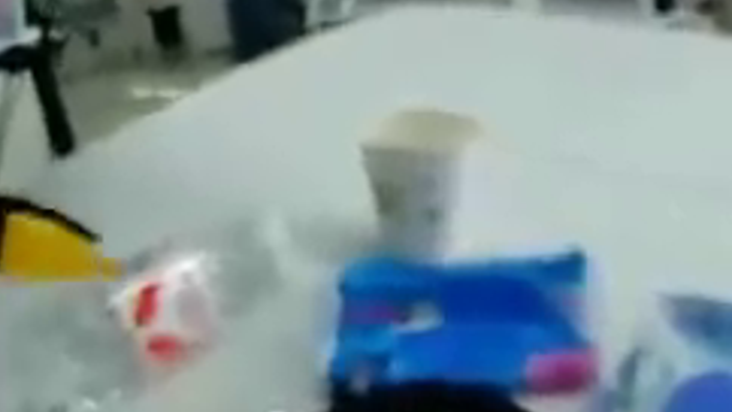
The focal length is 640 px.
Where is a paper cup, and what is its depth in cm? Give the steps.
Pixel: (415, 152)
Edges: (367, 170), (458, 192)
Size in the image = sqrt((458 - 367)^2 + (192 - 170)^2) = 94 px
Real size ≈ 5.4 cm
Depth = focal length * real size / size in the image = 640 * 5.4 / 94 = 36.8 cm
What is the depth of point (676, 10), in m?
2.263
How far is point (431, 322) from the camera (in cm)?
32.6
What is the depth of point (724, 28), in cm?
219.7
